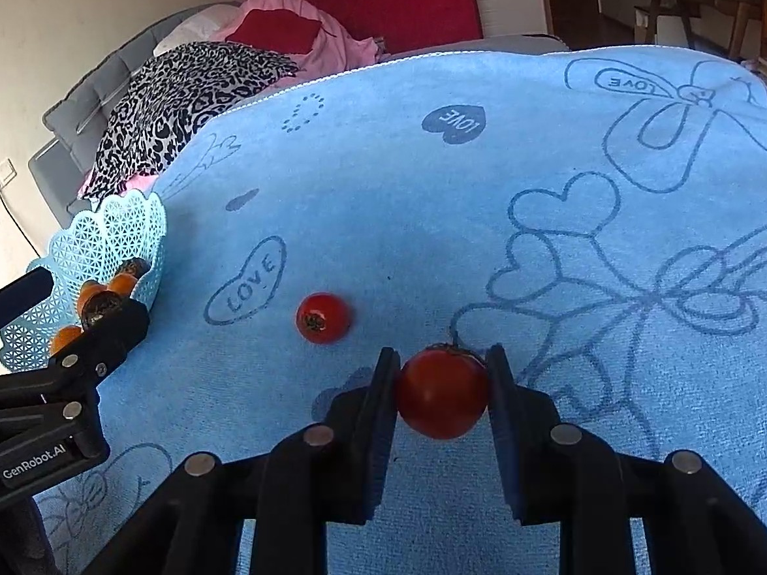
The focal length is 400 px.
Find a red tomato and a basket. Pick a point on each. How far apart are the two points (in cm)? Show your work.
Red tomato: pixel (444, 386), depth ≈ 10.8 cm
Basket: pixel (128, 224), depth ≈ 30.7 cm
Offset in the image plane ≈ 31.7 cm
Depth offset = 30.7 − 10.8 = 19.9 cm
Distance = √(offset in the image plane² + depth offset²) = √(31.7² + 19.9²) = 37.4 cm
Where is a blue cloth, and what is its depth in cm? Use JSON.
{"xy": [672, 263], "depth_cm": 20.0}
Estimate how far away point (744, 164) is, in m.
0.244
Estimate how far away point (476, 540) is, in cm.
12.3
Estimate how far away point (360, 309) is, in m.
0.225
